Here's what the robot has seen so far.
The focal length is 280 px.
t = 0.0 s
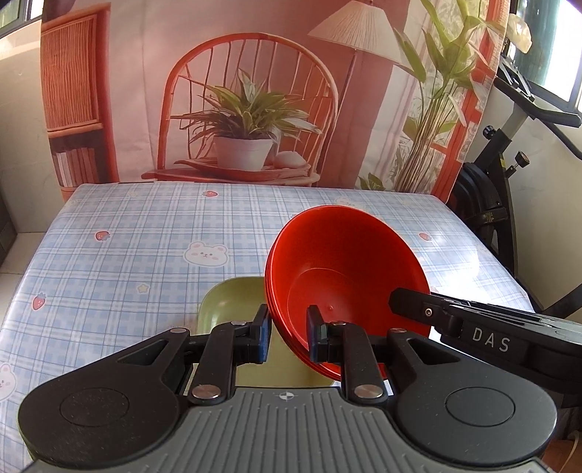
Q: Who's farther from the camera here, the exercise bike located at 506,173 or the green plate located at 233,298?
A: exercise bike
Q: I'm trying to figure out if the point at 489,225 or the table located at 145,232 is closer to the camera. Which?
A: table located at 145,232
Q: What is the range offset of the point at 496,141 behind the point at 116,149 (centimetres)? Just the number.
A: 18.2
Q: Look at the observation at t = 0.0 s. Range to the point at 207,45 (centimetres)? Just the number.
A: 45.2
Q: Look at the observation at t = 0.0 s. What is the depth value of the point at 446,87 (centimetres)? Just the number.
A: 60.3
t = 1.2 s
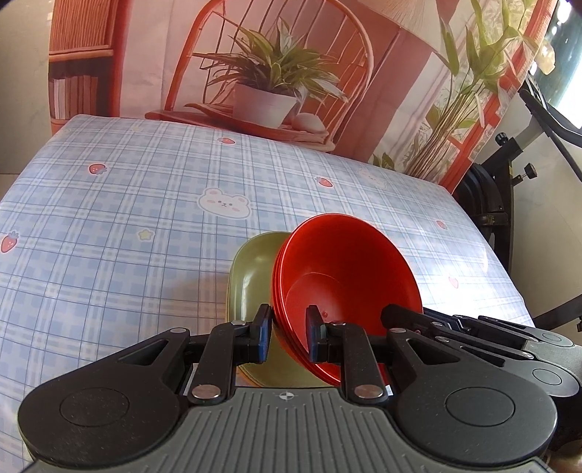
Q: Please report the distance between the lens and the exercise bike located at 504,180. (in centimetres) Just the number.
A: 74.4
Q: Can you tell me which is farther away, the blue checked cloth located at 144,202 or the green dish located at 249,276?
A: blue checked cloth
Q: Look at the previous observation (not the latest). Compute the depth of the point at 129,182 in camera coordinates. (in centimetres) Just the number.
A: 60.6
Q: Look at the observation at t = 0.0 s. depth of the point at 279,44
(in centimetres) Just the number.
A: 48.1
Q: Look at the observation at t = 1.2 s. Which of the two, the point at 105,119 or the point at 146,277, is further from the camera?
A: point at 105,119
